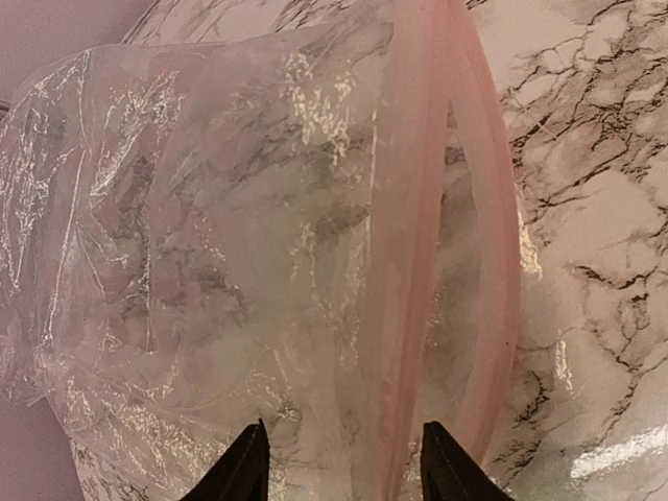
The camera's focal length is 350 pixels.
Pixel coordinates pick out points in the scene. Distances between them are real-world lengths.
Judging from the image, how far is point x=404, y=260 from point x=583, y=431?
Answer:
3.8 in
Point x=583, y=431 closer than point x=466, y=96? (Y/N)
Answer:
Y
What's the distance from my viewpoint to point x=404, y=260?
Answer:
5.4 in
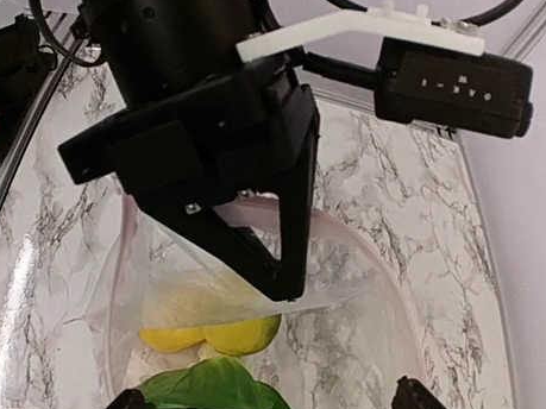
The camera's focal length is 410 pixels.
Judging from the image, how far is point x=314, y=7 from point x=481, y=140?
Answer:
15.8 in
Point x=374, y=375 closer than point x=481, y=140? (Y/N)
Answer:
Y
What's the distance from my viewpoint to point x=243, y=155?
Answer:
4.2 in
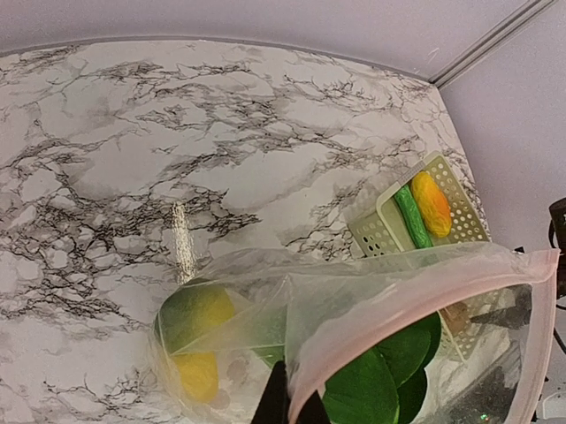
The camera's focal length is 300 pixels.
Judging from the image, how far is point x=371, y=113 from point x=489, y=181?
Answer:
14.3 in
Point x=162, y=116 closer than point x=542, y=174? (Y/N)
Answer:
Y
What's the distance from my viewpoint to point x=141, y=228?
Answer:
12.6 in
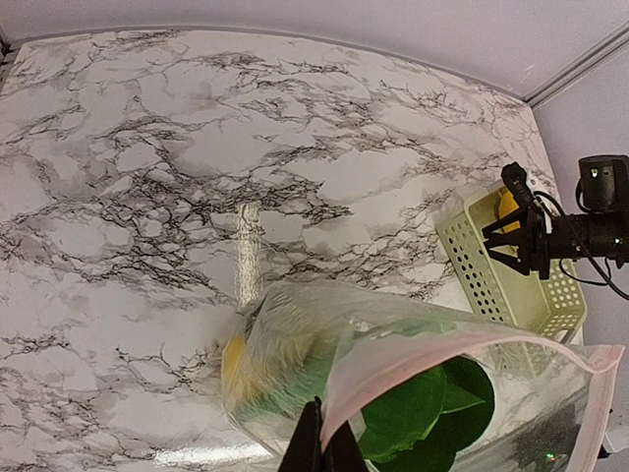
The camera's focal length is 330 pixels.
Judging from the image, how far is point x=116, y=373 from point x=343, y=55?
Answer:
22.9 in
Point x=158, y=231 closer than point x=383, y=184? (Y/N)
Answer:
Y
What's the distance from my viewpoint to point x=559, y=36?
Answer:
19.0 in
